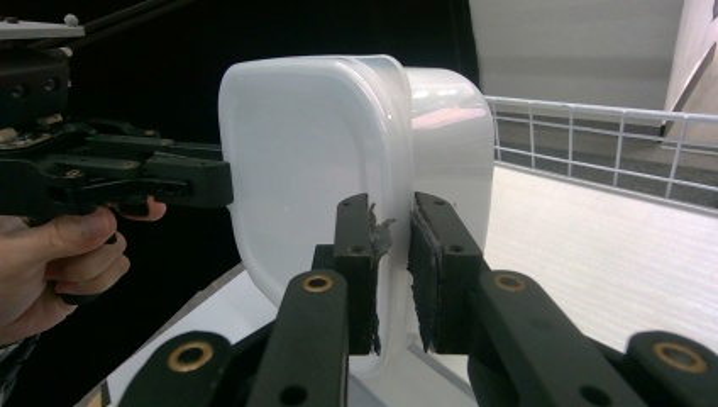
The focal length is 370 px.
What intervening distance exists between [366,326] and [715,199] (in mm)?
1435

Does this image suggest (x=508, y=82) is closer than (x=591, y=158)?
No

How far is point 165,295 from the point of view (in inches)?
47.55

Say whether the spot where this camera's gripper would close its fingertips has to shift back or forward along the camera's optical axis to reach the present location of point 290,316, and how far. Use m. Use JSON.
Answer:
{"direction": "back", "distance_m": 0.050}

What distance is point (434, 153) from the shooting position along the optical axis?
0.15m

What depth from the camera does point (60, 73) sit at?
0.20 m

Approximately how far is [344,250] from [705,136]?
6.057 feet

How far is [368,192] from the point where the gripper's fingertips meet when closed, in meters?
0.02

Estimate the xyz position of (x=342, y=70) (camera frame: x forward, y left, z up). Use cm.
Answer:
(12.4, 0.5, 4.5)

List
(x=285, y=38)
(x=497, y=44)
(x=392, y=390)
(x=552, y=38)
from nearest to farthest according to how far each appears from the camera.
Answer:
(x=392, y=390) → (x=285, y=38) → (x=552, y=38) → (x=497, y=44)

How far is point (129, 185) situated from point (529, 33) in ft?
5.55

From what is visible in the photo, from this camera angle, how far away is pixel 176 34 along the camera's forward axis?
3.219 feet

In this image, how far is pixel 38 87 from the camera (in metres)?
0.20

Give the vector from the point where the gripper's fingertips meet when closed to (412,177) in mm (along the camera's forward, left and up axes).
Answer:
(8, -9, 15)

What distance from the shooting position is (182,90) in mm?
1036

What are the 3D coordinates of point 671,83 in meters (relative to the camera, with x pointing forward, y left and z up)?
(1.293, -1.107, 0.421)

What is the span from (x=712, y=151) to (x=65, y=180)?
1787 mm

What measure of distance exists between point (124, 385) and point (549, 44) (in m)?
1.70

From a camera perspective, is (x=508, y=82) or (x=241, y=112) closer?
(x=241, y=112)

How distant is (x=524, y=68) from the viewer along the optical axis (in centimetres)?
161.0

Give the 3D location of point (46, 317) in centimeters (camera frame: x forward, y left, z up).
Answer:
(22.7, 19.4, -7.1)

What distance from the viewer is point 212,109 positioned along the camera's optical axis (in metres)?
1.11

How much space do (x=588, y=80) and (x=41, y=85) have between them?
1.72 m

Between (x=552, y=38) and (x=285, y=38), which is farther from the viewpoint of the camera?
(x=552, y=38)

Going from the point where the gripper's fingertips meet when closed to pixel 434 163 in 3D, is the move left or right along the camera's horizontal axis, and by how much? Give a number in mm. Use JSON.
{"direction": "right", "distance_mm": 23}

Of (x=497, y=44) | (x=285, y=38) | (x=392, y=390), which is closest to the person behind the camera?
(x=392, y=390)

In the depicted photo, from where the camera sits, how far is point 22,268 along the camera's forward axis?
0.630ft
